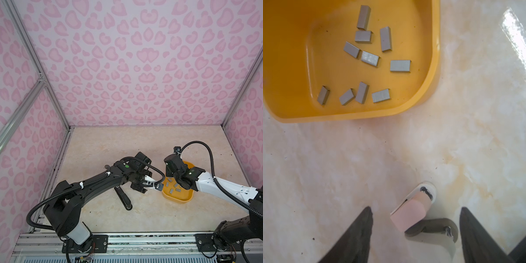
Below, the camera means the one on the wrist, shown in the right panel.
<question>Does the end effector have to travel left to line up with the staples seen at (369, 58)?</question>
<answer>Yes.</answer>
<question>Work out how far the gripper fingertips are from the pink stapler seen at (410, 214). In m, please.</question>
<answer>0.079m.</answer>
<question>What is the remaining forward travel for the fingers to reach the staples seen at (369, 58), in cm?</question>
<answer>16.1cm.</answer>
